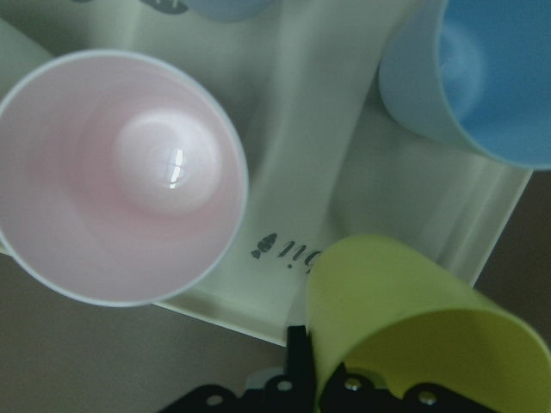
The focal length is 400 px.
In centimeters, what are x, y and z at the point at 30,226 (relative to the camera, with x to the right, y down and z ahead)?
(-8.0, 0.6, 12.8)

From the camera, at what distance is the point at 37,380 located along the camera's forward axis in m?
0.219

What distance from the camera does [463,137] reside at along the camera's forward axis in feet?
0.404

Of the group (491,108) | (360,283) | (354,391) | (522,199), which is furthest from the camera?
(522,199)

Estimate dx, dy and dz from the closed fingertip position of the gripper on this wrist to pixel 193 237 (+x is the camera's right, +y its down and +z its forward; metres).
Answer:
(-0.048, -0.045, 0.008)

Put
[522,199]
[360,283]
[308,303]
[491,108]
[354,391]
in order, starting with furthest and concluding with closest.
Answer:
[522,199], [491,108], [308,303], [360,283], [354,391]

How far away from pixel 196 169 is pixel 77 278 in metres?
0.084

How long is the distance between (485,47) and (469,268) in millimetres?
114

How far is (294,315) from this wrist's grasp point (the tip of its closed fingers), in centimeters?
6.1

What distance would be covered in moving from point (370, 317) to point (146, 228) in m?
0.110

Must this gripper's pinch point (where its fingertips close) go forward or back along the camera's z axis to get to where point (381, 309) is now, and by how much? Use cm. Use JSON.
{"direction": "back", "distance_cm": 4.2}

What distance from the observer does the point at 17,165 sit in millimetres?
125

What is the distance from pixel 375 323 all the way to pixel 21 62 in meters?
0.140

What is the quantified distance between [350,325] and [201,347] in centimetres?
12.8

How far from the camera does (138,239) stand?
16.8cm

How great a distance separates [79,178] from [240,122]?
0.255 feet

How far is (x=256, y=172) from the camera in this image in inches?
7.99

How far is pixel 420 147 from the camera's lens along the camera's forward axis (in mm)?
207

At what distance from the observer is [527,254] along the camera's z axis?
0.746ft

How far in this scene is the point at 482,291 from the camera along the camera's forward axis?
0.754 feet

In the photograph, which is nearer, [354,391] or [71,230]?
[354,391]

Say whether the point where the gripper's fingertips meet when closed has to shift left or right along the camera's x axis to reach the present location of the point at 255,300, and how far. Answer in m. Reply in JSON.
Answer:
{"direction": "left", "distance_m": 0.025}

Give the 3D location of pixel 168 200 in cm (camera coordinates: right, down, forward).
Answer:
(-5.5, -0.4, 19.9)

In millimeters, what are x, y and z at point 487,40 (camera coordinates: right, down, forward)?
(100, -80, 190)

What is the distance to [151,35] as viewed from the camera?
0.611 feet

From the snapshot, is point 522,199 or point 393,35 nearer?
point 393,35

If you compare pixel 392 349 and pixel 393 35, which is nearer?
pixel 392 349
